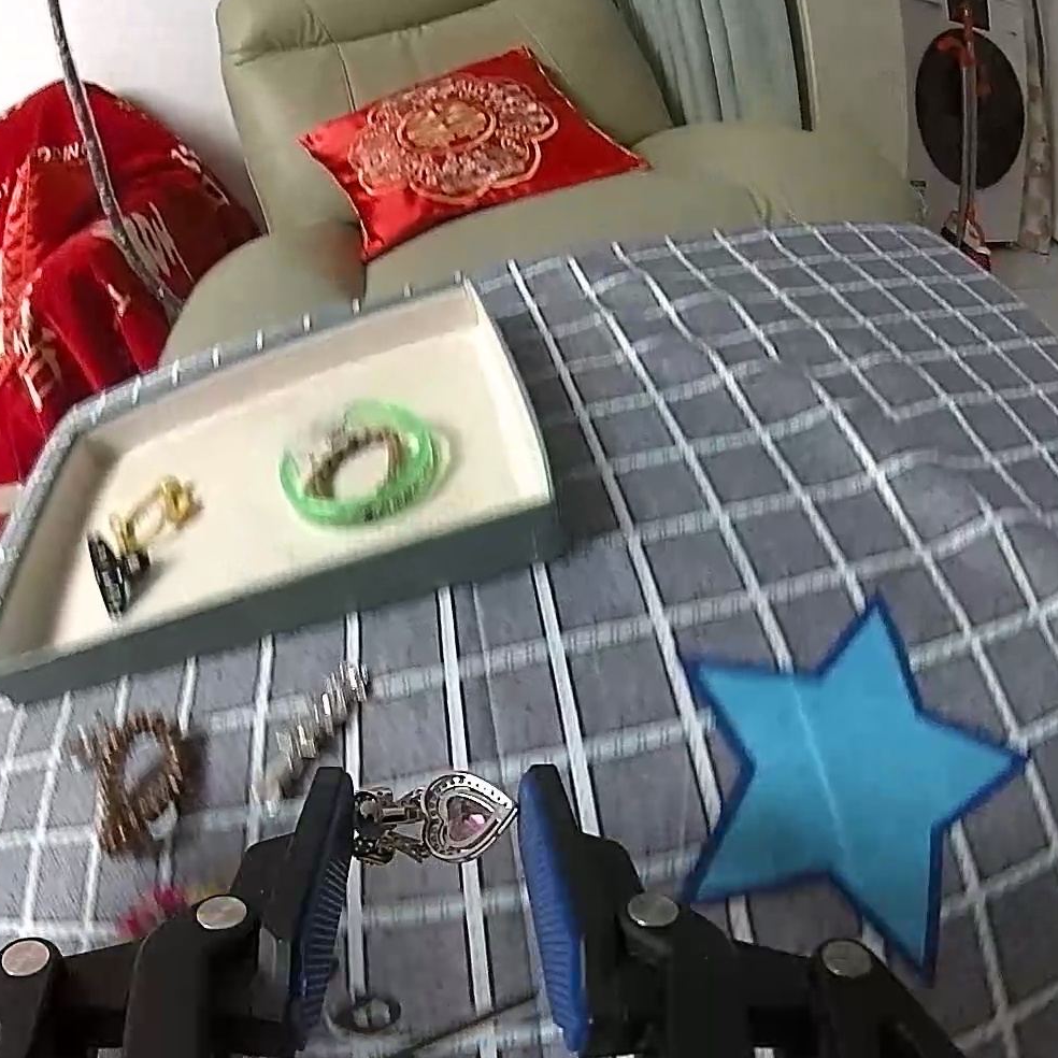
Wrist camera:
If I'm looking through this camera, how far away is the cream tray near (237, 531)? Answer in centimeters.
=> ~32.4 cm
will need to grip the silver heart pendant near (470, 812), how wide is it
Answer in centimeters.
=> ~1.8 cm
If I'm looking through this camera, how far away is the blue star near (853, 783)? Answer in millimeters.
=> ~174 mm
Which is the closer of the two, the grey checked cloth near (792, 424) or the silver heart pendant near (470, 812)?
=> the silver heart pendant
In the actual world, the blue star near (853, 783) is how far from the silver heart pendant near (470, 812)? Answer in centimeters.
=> ~13.4 cm
